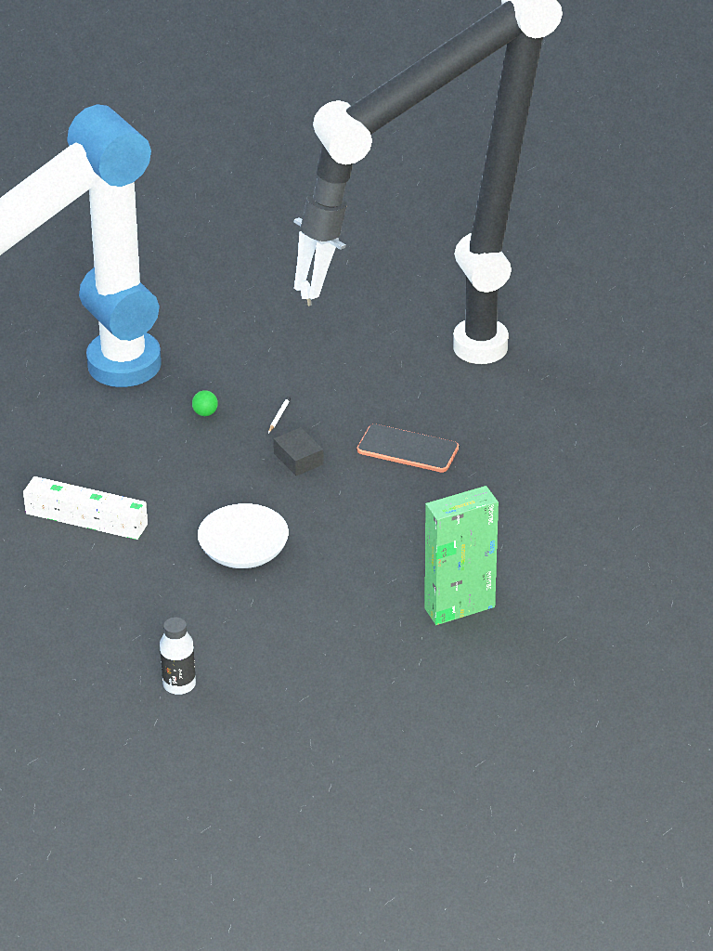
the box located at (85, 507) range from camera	374 centimeters
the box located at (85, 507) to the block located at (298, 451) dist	34 centimeters
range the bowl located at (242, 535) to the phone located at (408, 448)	31 centimeters
